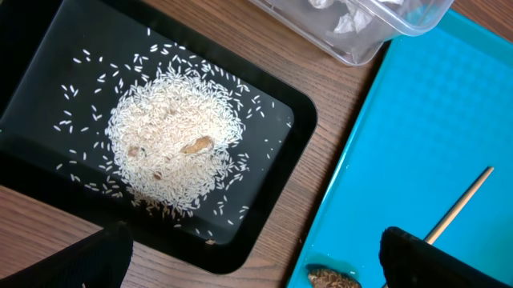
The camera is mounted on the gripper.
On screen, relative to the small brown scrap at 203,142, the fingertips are lower.
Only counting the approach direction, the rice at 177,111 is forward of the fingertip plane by 168 millimetres.
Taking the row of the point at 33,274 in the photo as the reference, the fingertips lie above it.
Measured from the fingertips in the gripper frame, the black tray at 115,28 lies 134 millimetres to the left, 64 millimetres up and 196 millimetres forward.
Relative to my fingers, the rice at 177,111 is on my left.
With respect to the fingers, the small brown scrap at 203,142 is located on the left.
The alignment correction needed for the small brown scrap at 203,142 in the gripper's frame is 51 millimetres to the left and 38 millimetres down.
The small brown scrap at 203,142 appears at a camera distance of 254 millimetres.
